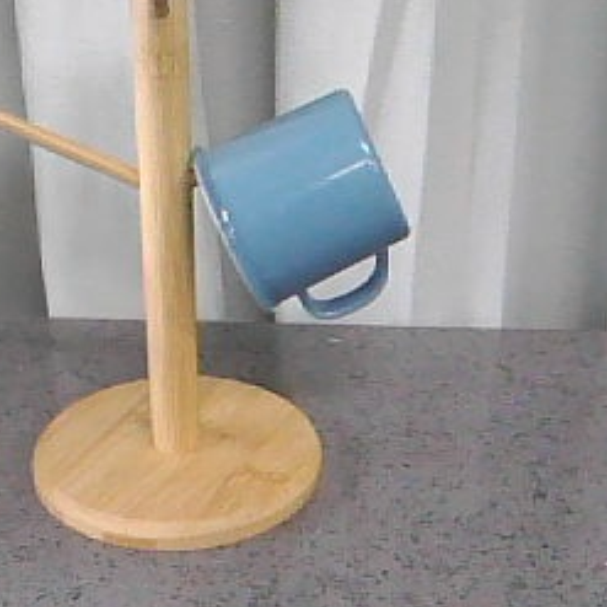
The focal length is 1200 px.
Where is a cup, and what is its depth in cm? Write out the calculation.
Position in the image: (298, 192)
Opposite edges: (230, 251), (389, 180)
Size in the image = sqrt((389 - 230)^2 + (251 - 180)^2) = 174 px
Physical size: about 6.7 cm
Distance from the camera = focal length * physical size / size in the image = 1200 * 6.7 / 174 = 46.2 cm
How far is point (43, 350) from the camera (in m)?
0.642
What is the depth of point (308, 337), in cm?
64.9
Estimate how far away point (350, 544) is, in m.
0.498
